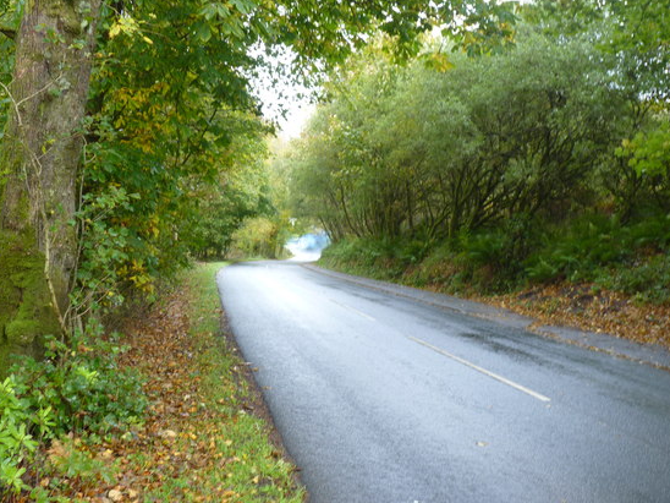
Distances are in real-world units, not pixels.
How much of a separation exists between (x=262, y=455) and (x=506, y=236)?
16.4m

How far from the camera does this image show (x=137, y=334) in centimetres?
983

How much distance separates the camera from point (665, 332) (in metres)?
11.8

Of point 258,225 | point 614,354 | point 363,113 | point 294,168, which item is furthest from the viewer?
point 258,225

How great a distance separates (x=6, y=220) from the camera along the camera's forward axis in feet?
14.4

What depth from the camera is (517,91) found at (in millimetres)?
16963

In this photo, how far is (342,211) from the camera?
4026 centimetres

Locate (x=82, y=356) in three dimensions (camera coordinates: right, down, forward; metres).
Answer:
(-2.51, 1.05, 4.95)

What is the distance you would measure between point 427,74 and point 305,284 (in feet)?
35.4

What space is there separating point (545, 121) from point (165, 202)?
1498 centimetres

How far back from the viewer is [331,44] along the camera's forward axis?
25.9 feet

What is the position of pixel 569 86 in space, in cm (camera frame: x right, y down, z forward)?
(754, -532, 1590)

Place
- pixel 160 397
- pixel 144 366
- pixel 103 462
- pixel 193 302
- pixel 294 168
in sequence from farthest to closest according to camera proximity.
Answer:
pixel 294 168 > pixel 193 302 > pixel 144 366 > pixel 160 397 > pixel 103 462

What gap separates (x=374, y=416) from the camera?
6.40m

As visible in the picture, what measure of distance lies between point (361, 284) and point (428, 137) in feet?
28.5

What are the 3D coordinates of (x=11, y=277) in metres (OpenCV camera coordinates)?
(-2.86, 0.23, 4.39)

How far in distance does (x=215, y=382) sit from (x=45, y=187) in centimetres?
385

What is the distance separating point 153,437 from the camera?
202 inches

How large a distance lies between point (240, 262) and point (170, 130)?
41.9 m

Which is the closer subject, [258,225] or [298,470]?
[298,470]

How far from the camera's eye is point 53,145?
175 inches

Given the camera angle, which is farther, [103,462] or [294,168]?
[294,168]

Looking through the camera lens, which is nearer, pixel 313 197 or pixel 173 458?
pixel 173 458
